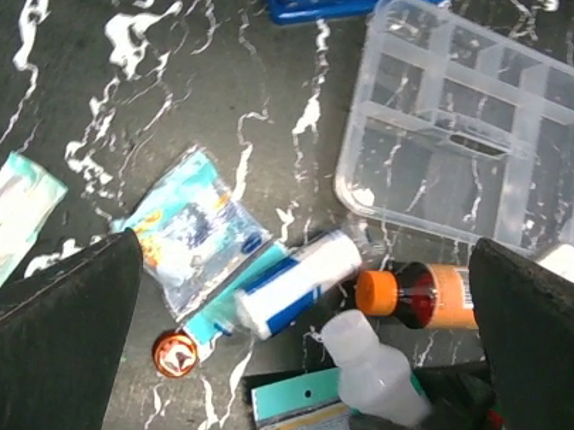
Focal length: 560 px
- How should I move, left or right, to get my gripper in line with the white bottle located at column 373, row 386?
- The white bottle located at column 373, row 386? right.
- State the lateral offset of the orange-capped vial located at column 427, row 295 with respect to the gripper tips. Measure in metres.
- Around 0.077 metres to the right.
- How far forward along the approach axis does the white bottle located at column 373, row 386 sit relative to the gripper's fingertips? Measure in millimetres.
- That'd be 31 millimetres.
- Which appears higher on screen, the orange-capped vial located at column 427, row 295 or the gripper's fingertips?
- The gripper's fingertips are higher in the shot.
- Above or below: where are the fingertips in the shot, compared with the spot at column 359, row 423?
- The fingertips appear above the spot at column 359, row 423 in the shot.
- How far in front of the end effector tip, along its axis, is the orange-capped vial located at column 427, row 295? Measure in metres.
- The orange-capped vial located at column 427, row 295: 0.090 metres.
